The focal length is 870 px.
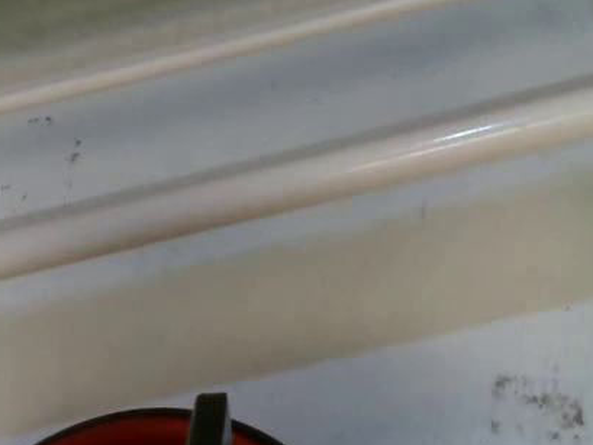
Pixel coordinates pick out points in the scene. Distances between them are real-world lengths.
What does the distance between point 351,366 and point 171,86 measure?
0.18 metres

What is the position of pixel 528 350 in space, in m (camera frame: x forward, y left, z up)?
(0.352, -0.092, -0.051)

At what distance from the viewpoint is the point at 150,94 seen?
1.484ft

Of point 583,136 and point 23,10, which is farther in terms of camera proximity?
point 23,10

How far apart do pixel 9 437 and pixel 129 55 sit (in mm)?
175

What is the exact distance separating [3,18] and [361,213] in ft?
0.80

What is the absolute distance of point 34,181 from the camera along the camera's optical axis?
0.43 m

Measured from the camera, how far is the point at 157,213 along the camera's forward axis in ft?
0.87

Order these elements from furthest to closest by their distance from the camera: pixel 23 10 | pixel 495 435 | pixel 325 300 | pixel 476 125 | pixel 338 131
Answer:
pixel 23 10
pixel 338 131
pixel 325 300
pixel 495 435
pixel 476 125

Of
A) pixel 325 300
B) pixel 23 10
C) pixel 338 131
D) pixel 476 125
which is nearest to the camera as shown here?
pixel 476 125

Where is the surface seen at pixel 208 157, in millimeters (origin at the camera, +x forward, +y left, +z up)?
(426, 43, 32)

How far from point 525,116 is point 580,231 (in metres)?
0.13

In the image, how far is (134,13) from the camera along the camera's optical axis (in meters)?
0.48

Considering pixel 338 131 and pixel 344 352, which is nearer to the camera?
pixel 344 352

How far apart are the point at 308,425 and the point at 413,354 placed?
0.05 m

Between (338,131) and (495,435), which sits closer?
(495,435)

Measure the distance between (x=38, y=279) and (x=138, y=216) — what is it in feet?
0.51

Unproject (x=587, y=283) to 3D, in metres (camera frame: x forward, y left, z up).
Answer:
(0.365, -0.119, -0.025)

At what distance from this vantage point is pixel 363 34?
456mm

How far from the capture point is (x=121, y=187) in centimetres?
42.2

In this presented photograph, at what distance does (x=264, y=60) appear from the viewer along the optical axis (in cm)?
45.5

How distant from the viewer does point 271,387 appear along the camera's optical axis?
0.36 meters

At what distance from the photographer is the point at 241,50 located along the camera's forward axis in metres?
0.29
